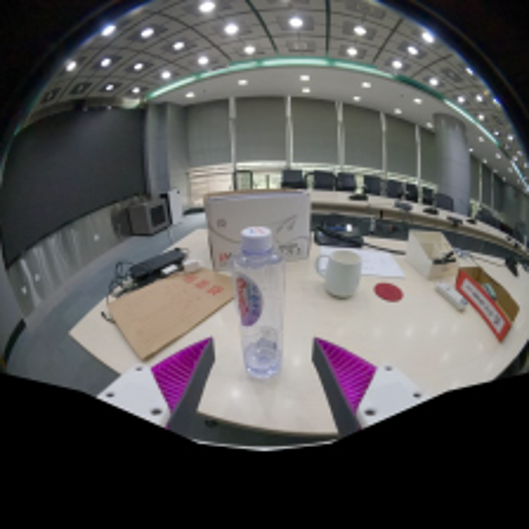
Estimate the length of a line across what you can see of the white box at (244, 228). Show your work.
Real size ≈ 30.8 cm
Endpoints: (208, 232), (309, 221)
Size in pixels = √((309 - 208)² + (232 - 221)²) = 102 px
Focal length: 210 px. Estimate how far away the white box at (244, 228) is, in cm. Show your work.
Depth = focal length · real size / size in pixels = 210 · 30.8 / 102 = 63.4 cm
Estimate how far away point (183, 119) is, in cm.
390.3
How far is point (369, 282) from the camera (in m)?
0.548
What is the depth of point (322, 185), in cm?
454.5
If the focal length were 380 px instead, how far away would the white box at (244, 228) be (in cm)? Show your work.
Depth = focal length · real size / size in pixels = 380 · 30.8 / 102 = 114.7 cm
